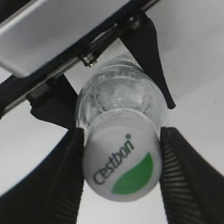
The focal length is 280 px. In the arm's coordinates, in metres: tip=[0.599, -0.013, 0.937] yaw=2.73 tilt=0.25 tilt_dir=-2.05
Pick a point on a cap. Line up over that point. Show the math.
Cap: pixel (123, 161)
Spot straight below the gripper: (123, 149)
Error right in the image ≈ 0.000 m
Error up in the image ≈ 0.002 m
Image right, in the arm's axes = (cos(yaw), sin(yaw)) = (cos(2.73), sin(2.73)) = (-0.916, 0.400)
Image up, in the arm's axes = (-sin(yaw), cos(yaw)) = (-0.400, -0.916)
Move = error right × image right + error up × image up = 0.000 × (-0.916, 0.400) + 0.002 × (-0.400, -0.916) = (-0.001, -0.002) m
Goal = tip + move = (0.599, -0.013) + (-0.001, -0.002) = (0.598, -0.015) m
Distance to move = √((-0.001)² + (-0.002)²) = 0.002 m
Lined up to begin with (within 0.02 m)? 0.002 < 0.02, so yes
